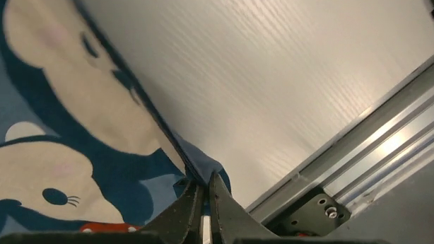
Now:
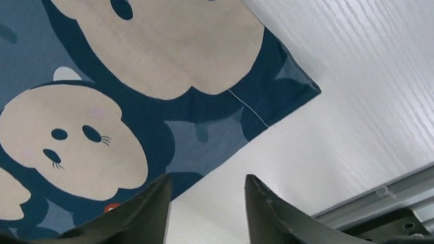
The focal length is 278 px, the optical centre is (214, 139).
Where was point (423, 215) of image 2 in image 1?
[332, 190]
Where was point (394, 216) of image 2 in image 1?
[311, 196]
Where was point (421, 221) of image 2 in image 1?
[331, 195]
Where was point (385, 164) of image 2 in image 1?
[291, 153]
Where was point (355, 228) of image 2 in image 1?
[283, 215]
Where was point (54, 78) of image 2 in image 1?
out of view
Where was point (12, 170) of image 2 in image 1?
out of view
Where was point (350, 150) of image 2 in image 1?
[260, 146]
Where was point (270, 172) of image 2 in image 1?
hidden
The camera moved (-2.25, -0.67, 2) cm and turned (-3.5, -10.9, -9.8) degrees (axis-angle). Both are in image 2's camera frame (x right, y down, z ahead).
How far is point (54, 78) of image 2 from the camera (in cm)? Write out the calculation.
In image 1: out of view, so can't triangulate
Estimated depth ≈ 21.2 cm
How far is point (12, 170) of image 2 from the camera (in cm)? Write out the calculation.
In image 1: out of view, so can't triangulate
Estimated depth ≈ 27.9 cm
